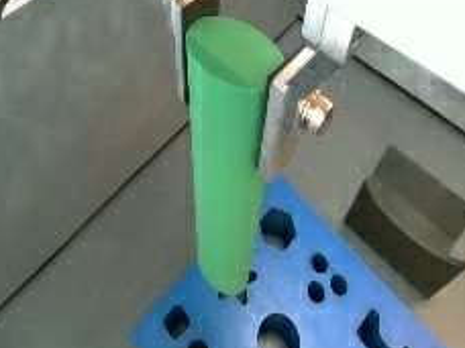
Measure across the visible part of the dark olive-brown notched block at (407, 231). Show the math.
Actual span ≈ 11.5 cm
Edge pixels: (386, 259), (443, 186)
Apparent span = √((443 - 386)² + (259 - 186)²) = 93 px
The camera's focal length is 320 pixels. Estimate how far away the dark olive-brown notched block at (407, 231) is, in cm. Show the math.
Depth = focal length × actual span / apparent span = 320 × 11.5 / 93 = 39.6 cm
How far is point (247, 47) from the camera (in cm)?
13.5
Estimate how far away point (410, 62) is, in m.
0.560
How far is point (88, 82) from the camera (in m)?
0.423
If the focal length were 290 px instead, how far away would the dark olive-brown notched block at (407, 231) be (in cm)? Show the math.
Depth = focal length × actual span / apparent span = 290 × 11.5 / 93 = 35.9 cm
